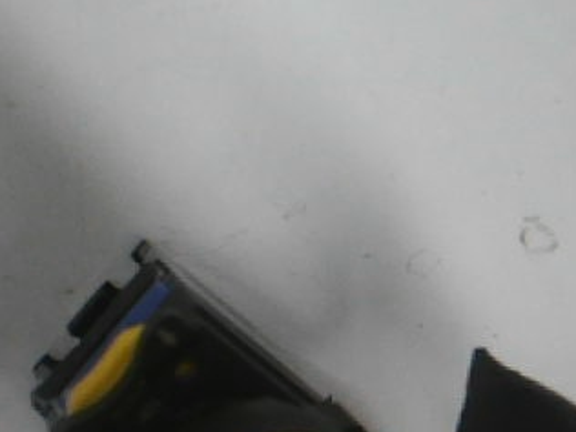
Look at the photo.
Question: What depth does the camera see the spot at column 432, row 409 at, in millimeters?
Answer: Roughly 179 millimeters.

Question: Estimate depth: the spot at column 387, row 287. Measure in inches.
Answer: Estimated at 6.6 inches.

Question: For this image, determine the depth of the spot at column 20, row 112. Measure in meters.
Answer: Approximately 0.137 meters.

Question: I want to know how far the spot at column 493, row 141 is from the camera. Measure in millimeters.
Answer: It's roughly 170 millimeters from the lens.

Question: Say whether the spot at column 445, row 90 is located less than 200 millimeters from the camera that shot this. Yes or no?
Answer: yes

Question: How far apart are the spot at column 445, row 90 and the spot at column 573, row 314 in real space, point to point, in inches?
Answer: 2.2 inches or so.

